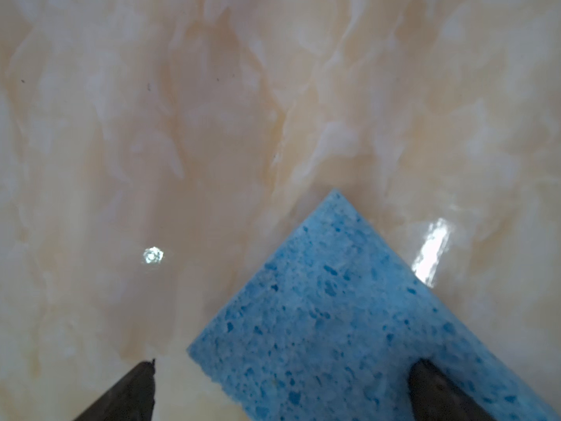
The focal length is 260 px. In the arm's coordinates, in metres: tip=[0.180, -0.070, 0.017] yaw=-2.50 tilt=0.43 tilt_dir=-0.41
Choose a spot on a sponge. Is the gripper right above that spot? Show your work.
Sponge: pixel (334, 316)
Going straight down, the gripper lands at: (278, 376)
Offset right in the image ≈ 0.019 m
Offset up in the image ≈ 0.026 m
Image right, in the arm's axes = (cos(yaw), sin(yaw)) = (cos(-2.50), sin(-2.50)) = (-0.801, -0.598)
Image up, in the arm's axes = (-sin(yaw), cos(yaw)) = (0.598, -0.801)
Move = offset right × image right + offset up × image up = 0.019 × (-0.801, -0.598) + 0.026 × (0.598, -0.801) = (0.000, -0.032) m
Target = tip + move = (0.180, -0.070) + (0.000, -0.032) = (0.180, -0.102) m
Distance to move = √(0.000² + (-0.032)²) = 0.032 m
Lined up (within 0.02 m)? 0.032 ≥ 0.02, so no
